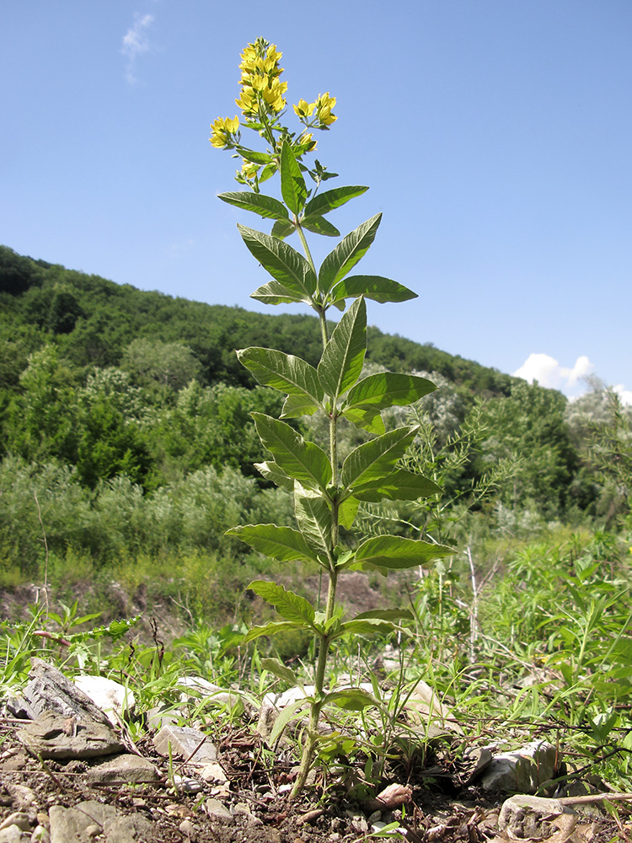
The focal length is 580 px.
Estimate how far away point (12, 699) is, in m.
0.537
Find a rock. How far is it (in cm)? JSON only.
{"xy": [69, 738], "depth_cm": 48.2}
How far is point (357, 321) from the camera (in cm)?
47.5
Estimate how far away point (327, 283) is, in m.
0.552
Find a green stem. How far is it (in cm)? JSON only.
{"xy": [317, 695], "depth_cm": 46.8}
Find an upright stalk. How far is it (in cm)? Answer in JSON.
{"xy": [332, 585], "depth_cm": 48.2}
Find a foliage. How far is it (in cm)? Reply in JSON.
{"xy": [317, 388], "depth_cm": 51.0}
